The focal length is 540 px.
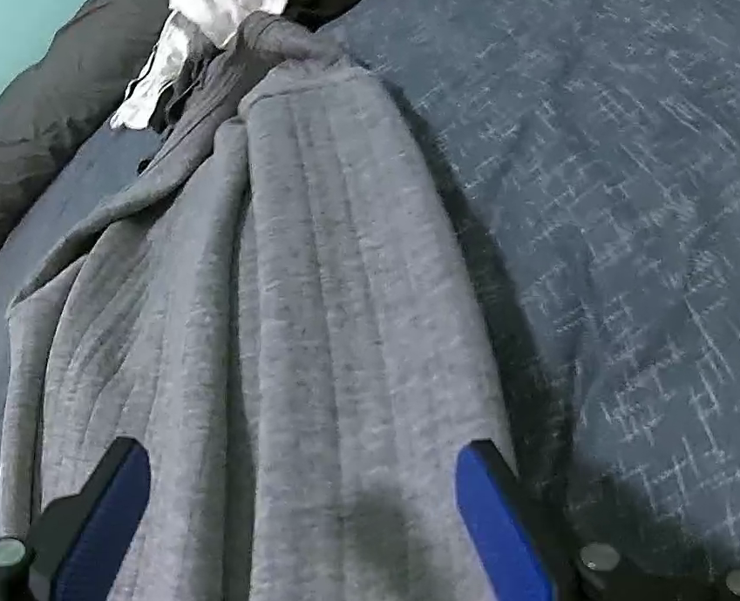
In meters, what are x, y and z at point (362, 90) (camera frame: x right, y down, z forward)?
(-0.002, -0.117, 0.284)

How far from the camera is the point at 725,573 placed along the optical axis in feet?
0.34

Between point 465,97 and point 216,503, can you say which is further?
point 465,97

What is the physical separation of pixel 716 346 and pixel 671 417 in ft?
0.08

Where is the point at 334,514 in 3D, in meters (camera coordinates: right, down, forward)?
(-0.009, 0.061, 0.146)

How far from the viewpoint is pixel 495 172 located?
22.6 cm

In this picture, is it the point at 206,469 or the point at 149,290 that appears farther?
the point at 149,290

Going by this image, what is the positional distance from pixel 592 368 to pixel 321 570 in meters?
0.10

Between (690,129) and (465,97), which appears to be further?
(465,97)

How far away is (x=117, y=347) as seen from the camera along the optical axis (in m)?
0.32

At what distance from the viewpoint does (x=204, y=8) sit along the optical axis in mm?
448

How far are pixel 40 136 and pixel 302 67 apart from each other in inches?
28.79

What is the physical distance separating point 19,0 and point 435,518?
4.236ft

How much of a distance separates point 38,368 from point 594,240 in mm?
341

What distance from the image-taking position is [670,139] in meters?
0.18

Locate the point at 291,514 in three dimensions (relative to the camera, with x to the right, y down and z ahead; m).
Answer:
(-0.022, 0.062, 0.147)

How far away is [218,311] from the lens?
0.23 m

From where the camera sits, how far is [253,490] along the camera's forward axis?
18.9cm

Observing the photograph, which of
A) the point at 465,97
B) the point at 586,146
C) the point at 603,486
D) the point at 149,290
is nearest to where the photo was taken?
the point at 603,486

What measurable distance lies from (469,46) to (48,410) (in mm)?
346

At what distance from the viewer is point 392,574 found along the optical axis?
132 millimetres

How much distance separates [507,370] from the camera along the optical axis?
0.592 ft

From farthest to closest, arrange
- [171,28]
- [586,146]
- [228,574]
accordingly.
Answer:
[171,28] → [586,146] → [228,574]
